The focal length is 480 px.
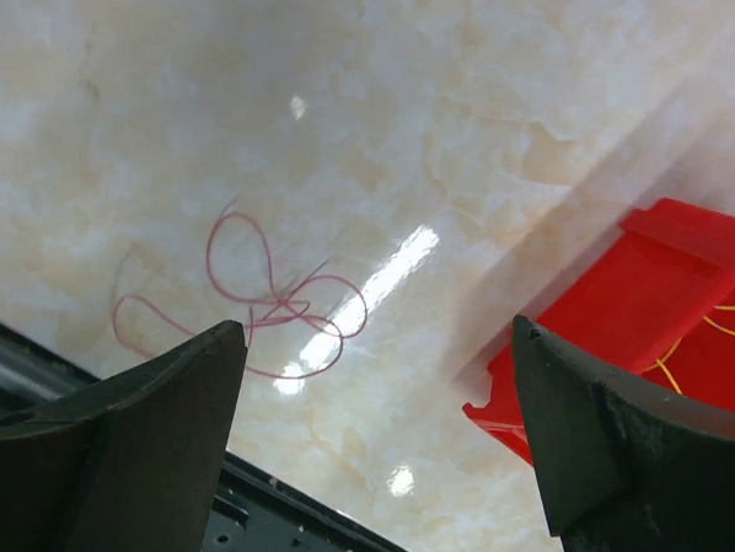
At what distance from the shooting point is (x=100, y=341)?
0.24 metres

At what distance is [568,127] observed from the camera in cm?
25.0

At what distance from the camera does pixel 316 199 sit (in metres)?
0.24

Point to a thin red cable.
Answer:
[262,298]

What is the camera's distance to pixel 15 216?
0.21 metres

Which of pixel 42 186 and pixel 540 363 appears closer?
pixel 540 363

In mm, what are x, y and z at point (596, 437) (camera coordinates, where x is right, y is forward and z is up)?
(43, 89, -30)

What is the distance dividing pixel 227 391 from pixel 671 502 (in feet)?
0.34

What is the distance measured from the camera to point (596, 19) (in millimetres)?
232

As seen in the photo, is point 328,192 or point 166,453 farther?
point 328,192

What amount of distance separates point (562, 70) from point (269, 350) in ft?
0.69

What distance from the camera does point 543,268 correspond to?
0.28 m

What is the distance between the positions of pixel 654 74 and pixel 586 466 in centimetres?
23.7

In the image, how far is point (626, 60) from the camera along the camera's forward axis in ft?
0.80

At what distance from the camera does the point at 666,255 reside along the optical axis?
24.2 centimetres

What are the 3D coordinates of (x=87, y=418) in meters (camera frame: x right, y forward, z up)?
(-0.043, 0.074, -0.022)

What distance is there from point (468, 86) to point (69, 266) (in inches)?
8.24
